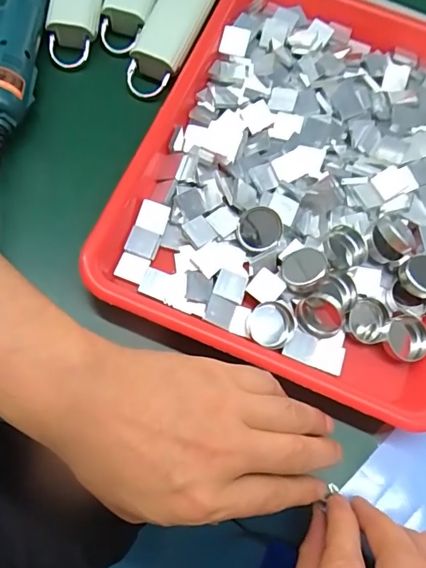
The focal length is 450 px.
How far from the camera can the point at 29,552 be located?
0.359m

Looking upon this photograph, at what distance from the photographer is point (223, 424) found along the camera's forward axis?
0.220 m

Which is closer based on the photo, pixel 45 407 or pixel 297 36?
pixel 45 407

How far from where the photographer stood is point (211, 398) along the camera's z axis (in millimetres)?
224

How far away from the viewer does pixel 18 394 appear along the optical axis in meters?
0.199

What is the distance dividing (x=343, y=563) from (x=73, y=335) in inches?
7.05

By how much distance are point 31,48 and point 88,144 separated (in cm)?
9.0

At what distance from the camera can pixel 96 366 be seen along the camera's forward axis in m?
0.217

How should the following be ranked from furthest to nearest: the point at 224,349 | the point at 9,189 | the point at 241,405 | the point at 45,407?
the point at 9,189, the point at 224,349, the point at 241,405, the point at 45,407

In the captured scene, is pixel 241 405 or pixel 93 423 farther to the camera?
pixel 241 405

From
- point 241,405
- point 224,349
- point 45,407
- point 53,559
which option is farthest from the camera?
point 53,559

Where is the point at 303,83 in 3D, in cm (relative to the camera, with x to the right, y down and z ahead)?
(6.7, -15.7, 38.8)

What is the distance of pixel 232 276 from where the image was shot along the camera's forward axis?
310 millimetres

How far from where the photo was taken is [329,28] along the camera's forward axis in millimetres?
416

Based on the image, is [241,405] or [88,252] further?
[88,252]

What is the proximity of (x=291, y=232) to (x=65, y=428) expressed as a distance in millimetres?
205

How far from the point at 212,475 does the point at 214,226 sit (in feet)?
0.577

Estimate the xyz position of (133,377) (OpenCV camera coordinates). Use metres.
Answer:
(-0.042, 0.049, 0.222)

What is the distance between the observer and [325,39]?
410 millimetres

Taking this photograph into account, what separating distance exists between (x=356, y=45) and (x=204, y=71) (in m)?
0.138

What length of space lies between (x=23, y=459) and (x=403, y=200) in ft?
1.286

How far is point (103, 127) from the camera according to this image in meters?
0.354

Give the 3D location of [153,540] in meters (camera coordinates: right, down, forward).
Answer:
(-0.140, 0.596, 0.961)
